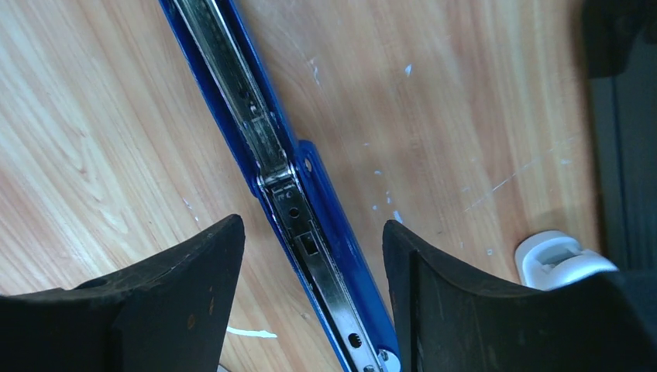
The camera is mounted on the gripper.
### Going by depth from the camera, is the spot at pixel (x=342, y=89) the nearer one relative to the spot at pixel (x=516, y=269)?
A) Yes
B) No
A

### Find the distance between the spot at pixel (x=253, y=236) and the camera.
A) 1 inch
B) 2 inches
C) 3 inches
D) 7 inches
D

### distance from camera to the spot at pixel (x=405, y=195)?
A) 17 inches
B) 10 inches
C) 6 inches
C

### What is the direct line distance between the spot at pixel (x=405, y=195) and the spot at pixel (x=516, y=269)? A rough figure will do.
3 inches.

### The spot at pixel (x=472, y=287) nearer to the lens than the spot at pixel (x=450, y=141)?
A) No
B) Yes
B

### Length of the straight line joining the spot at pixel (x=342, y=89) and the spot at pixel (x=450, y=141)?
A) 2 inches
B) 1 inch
A

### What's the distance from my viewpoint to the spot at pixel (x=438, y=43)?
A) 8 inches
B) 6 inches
B

